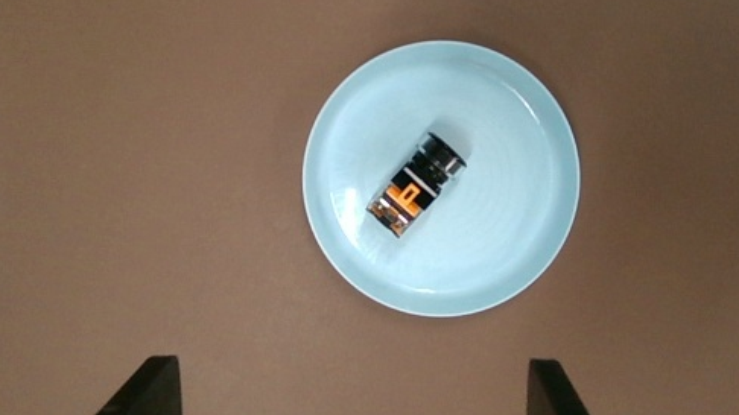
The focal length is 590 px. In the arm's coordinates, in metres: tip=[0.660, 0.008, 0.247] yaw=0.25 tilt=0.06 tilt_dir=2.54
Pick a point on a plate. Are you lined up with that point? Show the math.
Plate: at (497, 224)
Spot straight below the gripper: (392, 244)
Offset right in the image ~ 0.072 m
Offset up in the image ~ 0.012 m
Image right, in the arm's axes = (cos(yaw), sin(yaw)) = (cos(0.25), sin(0.25)) = (0.969, 0.247)
Image up, in the arm's axes = (-sin(yaw), cos(yaw)) = (-0.247, 0.969)
Move = offset right * image right + offset up * image up = 0.072 * (0.969, 0.247) + 0.012 * (-0.247, 0.969) = (0.067, 0.029) m
Goal = tip + move = (0.660, 0.008) + (0.067, 0.029) = (0.727, 0.037) m
Distance to move = sqrt(0.067**2 + 0.029**2) = 0.073 m
Lined up (within 0.02 m)? 0.073 >= 0.02, so no
